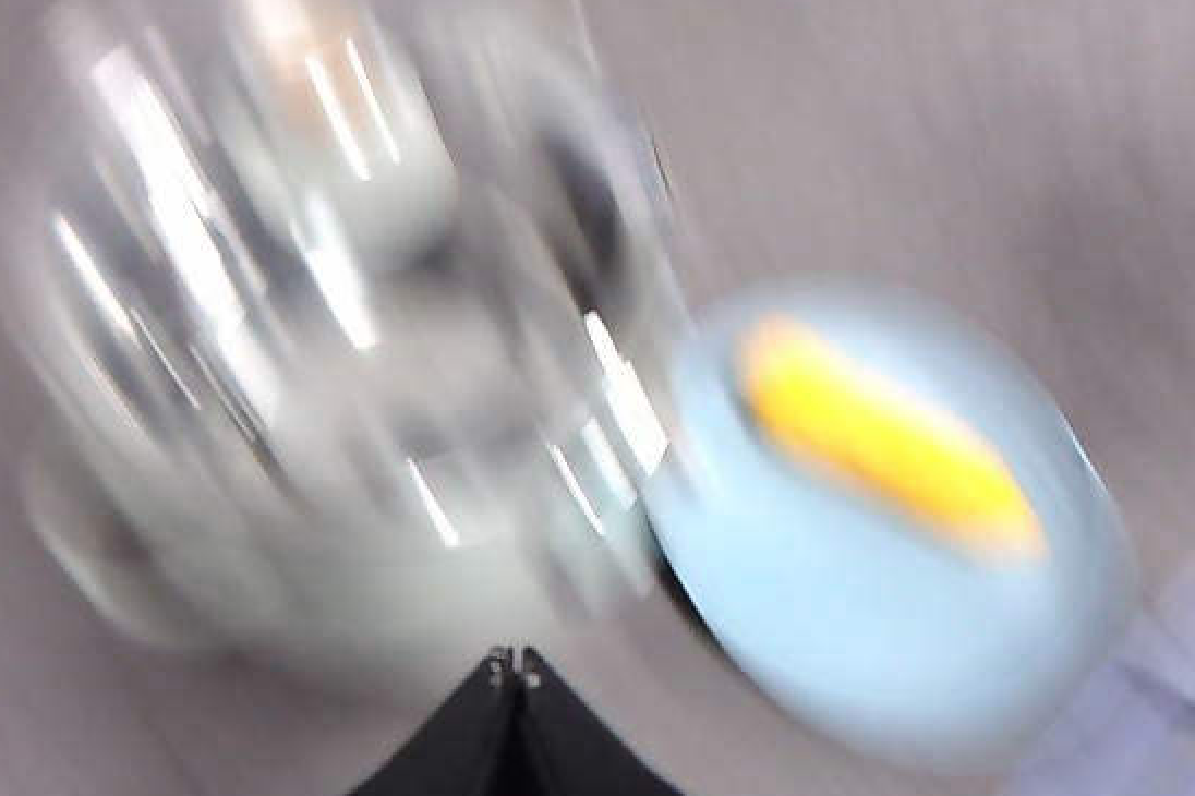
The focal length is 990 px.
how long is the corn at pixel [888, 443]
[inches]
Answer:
About 6.3 inches.
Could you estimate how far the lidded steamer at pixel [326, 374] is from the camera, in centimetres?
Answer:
It's roughly 47.7 centimetres from the lens.
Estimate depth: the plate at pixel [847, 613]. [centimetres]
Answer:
43.5 centimetres.
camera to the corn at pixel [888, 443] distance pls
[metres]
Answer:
The depth is 0.452 metres.
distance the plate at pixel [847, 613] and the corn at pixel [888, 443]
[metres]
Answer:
Straight line: 0.081 metres.
